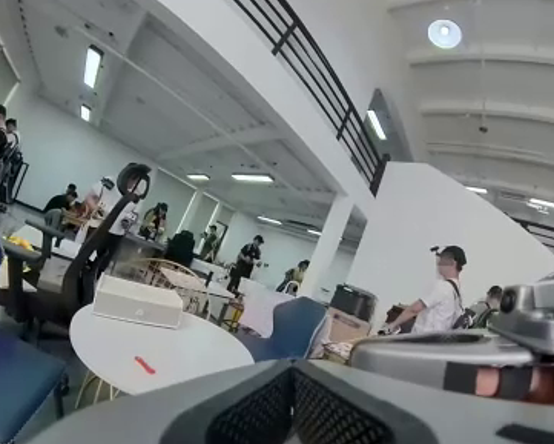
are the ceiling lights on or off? the ceiling lights are on.
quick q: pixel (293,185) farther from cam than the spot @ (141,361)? yes
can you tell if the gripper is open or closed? not clear from this view
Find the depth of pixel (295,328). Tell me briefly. Estimated at 137 centimetres.
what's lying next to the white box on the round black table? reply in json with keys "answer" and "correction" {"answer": "a small red object", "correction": "the round table is white, not black"}
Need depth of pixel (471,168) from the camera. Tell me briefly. 582 centimetres or so.
